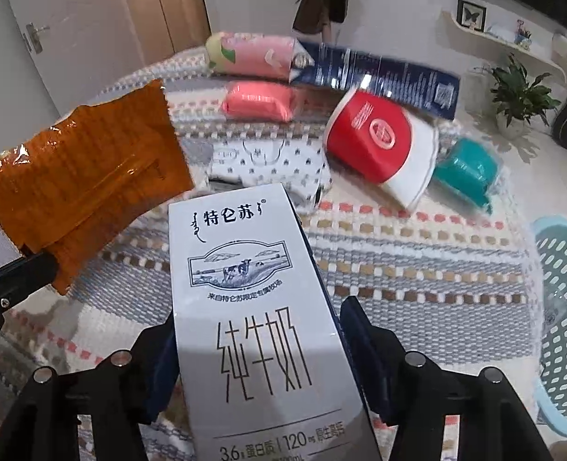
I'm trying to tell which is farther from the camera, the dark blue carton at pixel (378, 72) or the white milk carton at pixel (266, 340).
The dark blue carton, by depth.
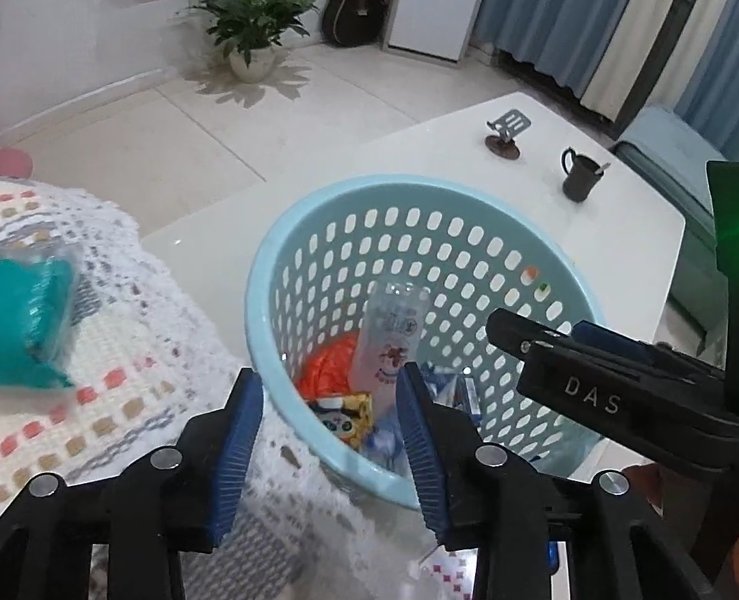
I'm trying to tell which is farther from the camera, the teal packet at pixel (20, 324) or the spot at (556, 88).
The spot at (556, 88), by depth.
